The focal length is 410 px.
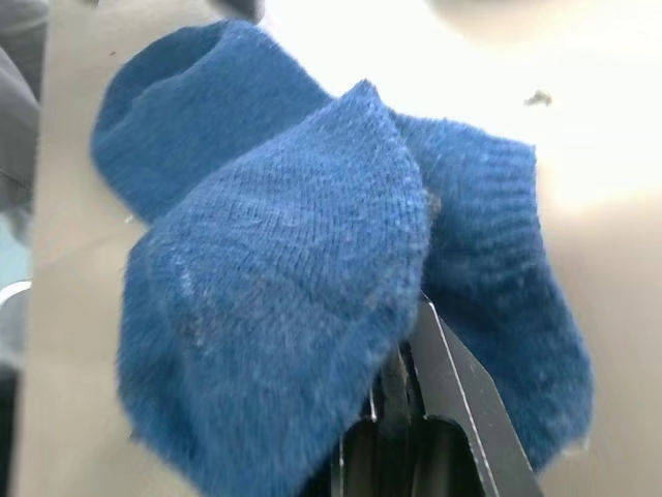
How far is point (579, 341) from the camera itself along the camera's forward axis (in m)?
0.080

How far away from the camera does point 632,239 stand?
95 mm

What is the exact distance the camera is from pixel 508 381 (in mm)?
81

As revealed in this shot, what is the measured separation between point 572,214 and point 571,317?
0.105 ft

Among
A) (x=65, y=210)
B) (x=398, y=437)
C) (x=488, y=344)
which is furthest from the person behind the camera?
(x=65, y=210)

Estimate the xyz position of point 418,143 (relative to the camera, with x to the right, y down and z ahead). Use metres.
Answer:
(0.025, -0.027, 0.107)

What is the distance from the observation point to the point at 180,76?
0.482 ft

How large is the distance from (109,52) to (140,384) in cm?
19.4

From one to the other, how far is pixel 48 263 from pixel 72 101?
9.1 centimetres

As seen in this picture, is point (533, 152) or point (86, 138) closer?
point (533, 152)

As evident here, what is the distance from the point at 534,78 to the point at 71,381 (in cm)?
16.7

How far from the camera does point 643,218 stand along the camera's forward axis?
0.320 feet

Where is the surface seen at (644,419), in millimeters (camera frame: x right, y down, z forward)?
(60, 32, 76)

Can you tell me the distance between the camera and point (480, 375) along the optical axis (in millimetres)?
65

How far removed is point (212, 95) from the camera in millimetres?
141

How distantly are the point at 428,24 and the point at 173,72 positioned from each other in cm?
10.1

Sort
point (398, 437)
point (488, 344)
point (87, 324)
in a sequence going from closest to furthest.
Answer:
point (398, 437) → point (488, 344) → point (87, 324)

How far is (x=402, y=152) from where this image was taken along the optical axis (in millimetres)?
93

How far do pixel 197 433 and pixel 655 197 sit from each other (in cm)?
11.7

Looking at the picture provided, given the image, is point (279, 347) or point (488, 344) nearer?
point (279, 347)

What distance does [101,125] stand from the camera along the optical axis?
6.02 inches

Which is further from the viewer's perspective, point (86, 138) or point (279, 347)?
point (86, 138)

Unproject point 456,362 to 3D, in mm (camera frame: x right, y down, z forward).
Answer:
(22, 19, 66)
